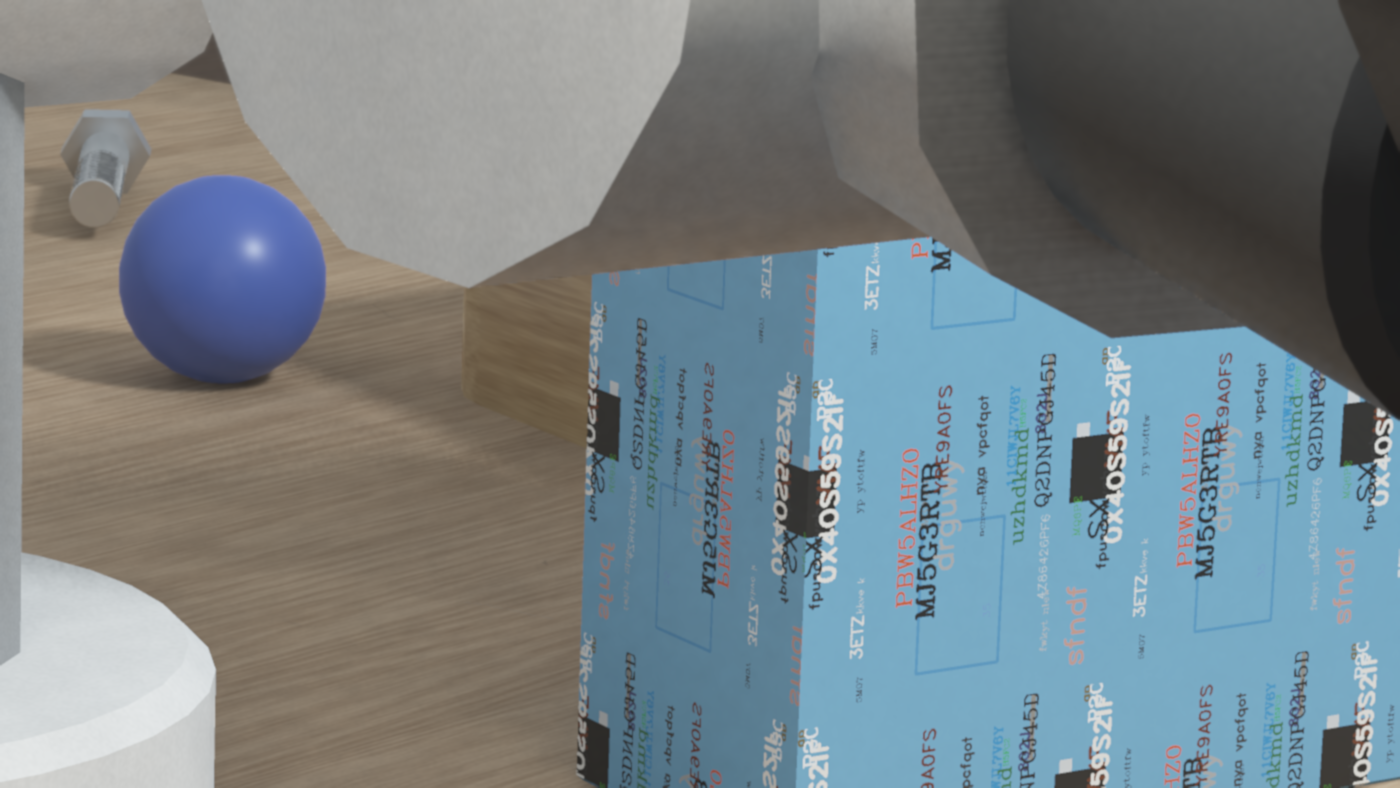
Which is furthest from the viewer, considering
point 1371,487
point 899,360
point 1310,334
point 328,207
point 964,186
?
point 1371,487

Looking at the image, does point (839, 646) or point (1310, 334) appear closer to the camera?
point (1310, 334)

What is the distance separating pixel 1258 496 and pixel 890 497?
7.1 cm

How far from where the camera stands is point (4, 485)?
31.17 inches

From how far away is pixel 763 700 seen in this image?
82.3 centimetres

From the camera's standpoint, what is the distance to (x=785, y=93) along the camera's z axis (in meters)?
0.534

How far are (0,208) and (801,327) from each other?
0.118 metres

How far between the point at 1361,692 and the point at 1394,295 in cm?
40.1

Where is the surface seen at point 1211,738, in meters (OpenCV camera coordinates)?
(0.080, 0.054, 0.861)

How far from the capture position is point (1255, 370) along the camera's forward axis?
0.850 meters

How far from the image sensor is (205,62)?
20.559ft

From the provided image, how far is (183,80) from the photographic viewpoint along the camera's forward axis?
1.480 m

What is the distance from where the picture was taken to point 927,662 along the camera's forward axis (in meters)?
0.826

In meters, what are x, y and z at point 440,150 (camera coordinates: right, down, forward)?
(-0.026, -0.025, 0.557)

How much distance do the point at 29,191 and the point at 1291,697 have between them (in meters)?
0.530

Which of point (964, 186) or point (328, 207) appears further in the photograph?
point (328, 207)

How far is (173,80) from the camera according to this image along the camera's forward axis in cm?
147.9
